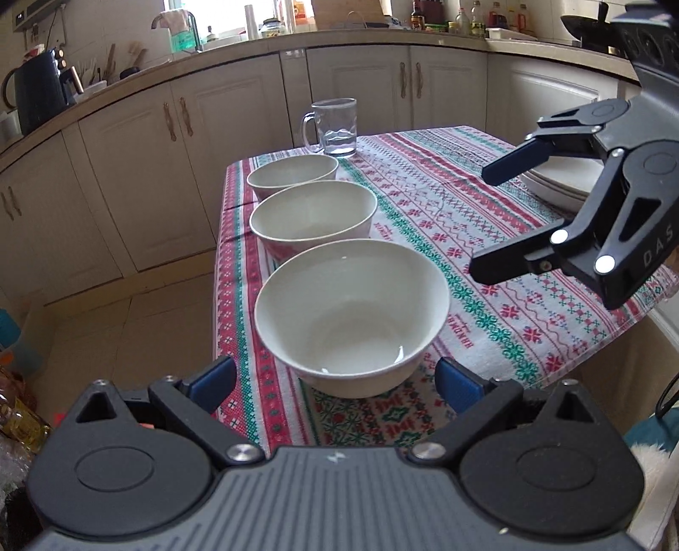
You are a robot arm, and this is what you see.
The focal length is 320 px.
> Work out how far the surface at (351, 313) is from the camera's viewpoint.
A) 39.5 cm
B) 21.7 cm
B
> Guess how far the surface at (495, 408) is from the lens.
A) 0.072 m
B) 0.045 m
A
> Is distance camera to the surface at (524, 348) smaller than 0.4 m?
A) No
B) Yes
B
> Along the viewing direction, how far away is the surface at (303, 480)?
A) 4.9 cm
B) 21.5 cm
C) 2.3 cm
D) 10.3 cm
A
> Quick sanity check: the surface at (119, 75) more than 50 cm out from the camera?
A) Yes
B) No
A
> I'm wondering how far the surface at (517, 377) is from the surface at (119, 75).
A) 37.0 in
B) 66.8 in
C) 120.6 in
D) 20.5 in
B
